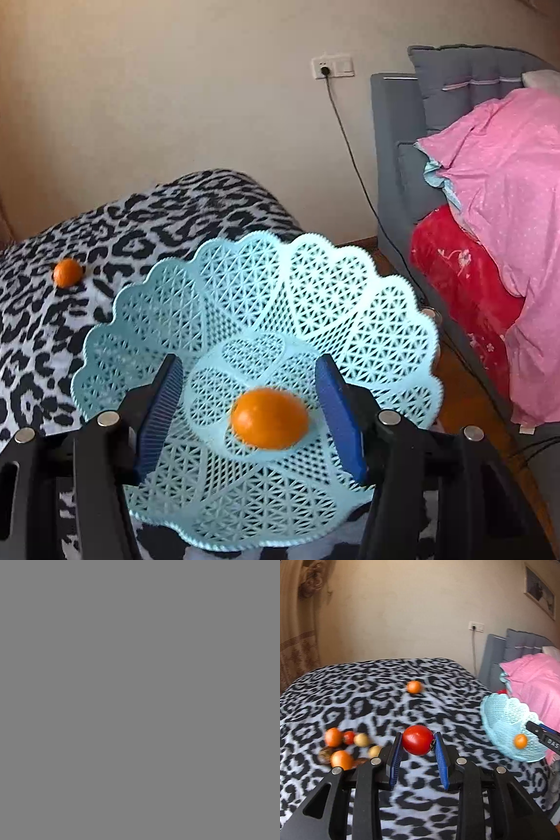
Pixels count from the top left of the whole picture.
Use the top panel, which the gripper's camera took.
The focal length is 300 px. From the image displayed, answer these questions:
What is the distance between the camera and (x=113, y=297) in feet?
0.938

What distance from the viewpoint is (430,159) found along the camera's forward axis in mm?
938

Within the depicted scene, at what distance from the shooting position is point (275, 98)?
3.294 ft

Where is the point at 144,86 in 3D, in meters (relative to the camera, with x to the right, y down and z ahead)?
(-0.479, -0.730, 0.850)

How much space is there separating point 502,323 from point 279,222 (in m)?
0.750

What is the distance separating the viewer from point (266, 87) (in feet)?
3.197

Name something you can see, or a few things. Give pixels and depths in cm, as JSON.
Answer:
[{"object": "light-blue basket", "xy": [376, 308], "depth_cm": 19.8}]

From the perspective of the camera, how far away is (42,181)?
2.992 feet

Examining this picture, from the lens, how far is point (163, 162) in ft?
3.401

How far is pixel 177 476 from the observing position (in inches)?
5.26

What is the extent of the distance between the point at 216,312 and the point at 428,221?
104.7 centimetres

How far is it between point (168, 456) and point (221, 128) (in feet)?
3.691

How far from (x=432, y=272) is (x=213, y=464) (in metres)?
1.060

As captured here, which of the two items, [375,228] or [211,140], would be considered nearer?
[211,140]

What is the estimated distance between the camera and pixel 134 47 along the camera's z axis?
2.464 feet

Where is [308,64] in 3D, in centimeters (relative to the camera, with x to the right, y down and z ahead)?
(13.7, -84.4, 94.8)

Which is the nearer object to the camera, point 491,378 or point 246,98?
point 491,378

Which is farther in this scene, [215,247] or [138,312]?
[215,247]
